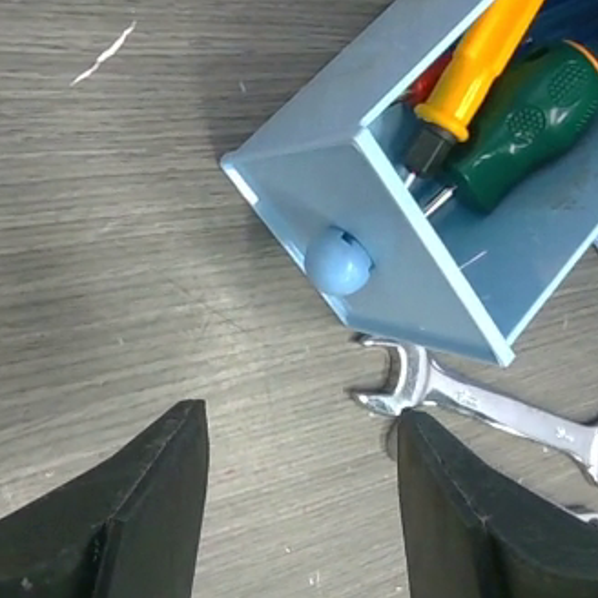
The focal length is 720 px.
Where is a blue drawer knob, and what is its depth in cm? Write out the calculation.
Location: (340, 267)
Endpoints: (316, 240), (358, 288)
Span in the image = √((358 - 316)² + (288 - 240)²) = 64 px
Physical span ≈ 1.7 cm
Depth = focal length · physical span / span in the image = 720 · 1.7 / 64 = 19.1 cm
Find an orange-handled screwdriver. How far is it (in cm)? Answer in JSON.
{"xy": [494, 35], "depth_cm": 21.7}
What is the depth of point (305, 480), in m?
0.25
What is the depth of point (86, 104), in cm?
19.5
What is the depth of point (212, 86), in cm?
21.3
